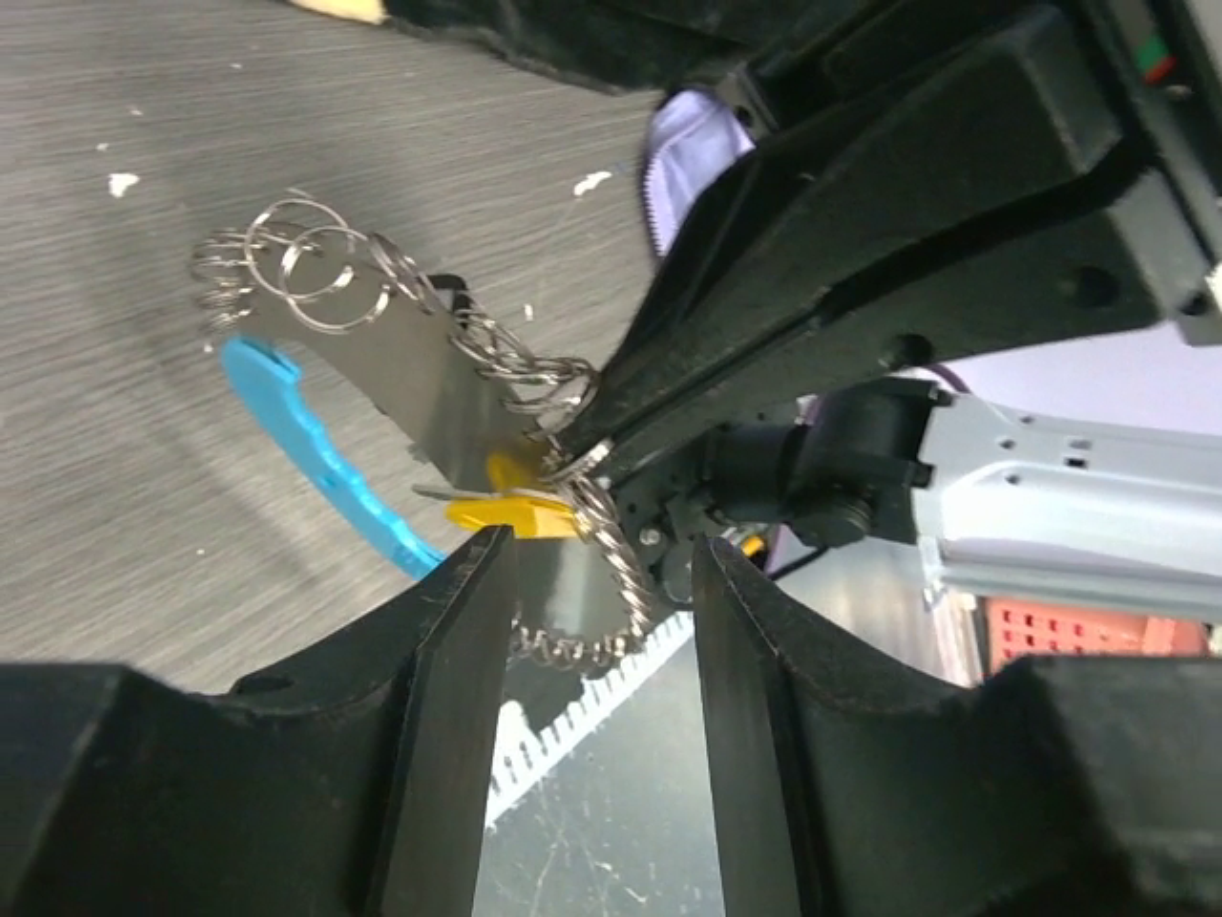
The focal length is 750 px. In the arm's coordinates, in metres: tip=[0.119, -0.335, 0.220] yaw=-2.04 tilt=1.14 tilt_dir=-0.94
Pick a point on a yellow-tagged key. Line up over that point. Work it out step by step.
Yellow-tagged key: pixel (537, 516)
Going straight down, the gripper lands at: (235, 524)
Gap right in the image ~ 0.014 m
Gap up in the image ~ 0.006 m
Image right, in the arm's axes = (cos(yaw), sin(yaw)) = (cos(-2.04), sin(-2.04)) = (-0.452, -0.892)
Image up, in the arm's axes = (-sin(yaw), cos(yaw)) = (0.892, -0.452)
Move = gap right * image right + gap up * image up = 0.014 * (-0.452, -0.892) + 0.006 * (0.892, -0.452) = (-0.001, -0.015) m
New position = tip + move = (0.119, -0.335) + (-0.001, -0.015) = (0.118, -0.350) m
Distance to move = sqrt((-0.001)**2 + (-0.015)**2) = 0.015 m
Lined up already (within 0.02 m)? 0.015 < 0.02, so yes
